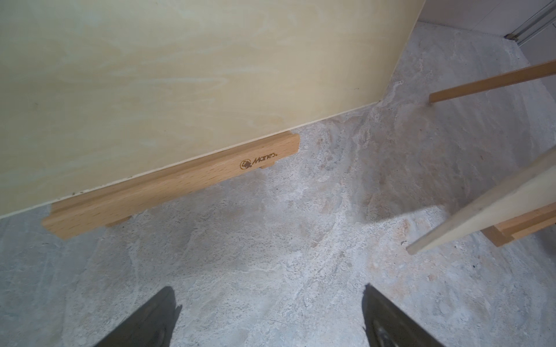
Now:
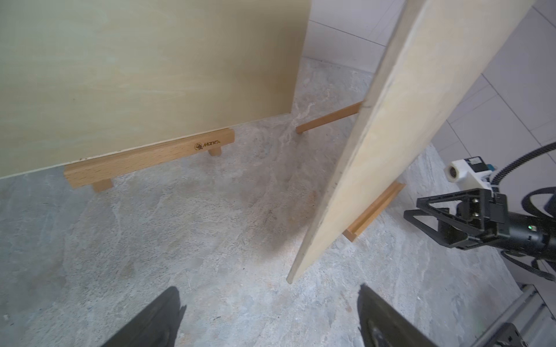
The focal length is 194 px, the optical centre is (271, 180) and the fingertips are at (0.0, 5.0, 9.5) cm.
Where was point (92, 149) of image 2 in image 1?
[89, 180]
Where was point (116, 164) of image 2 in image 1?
[123, 203]
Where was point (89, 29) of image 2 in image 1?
out of view
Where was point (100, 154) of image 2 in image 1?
[101, 184]
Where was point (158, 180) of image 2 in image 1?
[189, 206]
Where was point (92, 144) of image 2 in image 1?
[88, 171]
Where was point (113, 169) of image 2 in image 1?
[119, 209]
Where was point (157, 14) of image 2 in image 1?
out of view
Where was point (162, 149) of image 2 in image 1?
[192, 174]
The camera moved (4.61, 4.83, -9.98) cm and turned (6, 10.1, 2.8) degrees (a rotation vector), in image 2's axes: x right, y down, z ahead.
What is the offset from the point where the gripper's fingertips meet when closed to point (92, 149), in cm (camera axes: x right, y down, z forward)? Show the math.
In image 1: (89, 180)
Lens distortion: small
Without the rotation = (89, 180) rotated by (-6, -10.1, -2.8) degrees = (10, 215)
Disparity in x = 10 - 92 = -82 px
Pixels from centre = 10 - 271 = -261 px
Depth = (focal length × move right - pixels from centre × move ahead) / disparity = (194 × 4.61 - (-261) × (-9.98)) / (-82) = (894.34 - 2604.78) / (-82) = -1710.44 / (-82) = 20.9 cm
Right of the camera ≈ -19.2 cm
Down from the camera ≈ -3.1 cm
From the fingertips = (right, down, depth) - fingertips = (-19.2, -3.1, 20.9) - (0.0, 5.0, 9.5) = (-19.2, -8.1, 11.4) cm
Is that point where the fingertips would close? no
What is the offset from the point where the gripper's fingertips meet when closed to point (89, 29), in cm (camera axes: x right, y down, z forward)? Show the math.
In image 1: out of view, so can't triangulate
Depth ≈ 15.9 cm
Right of the camera ≈ -14.8 cm
Down from the camera ≈ -11.6 cm
From the fingertips = (right, down, depth) - fingertips = (-14.8, -11.6, 15.9) - (0.0, 5.0, 9.5) = (-14.8, -16.6, 6.4) cm
Is that point where the fingertips would close? no
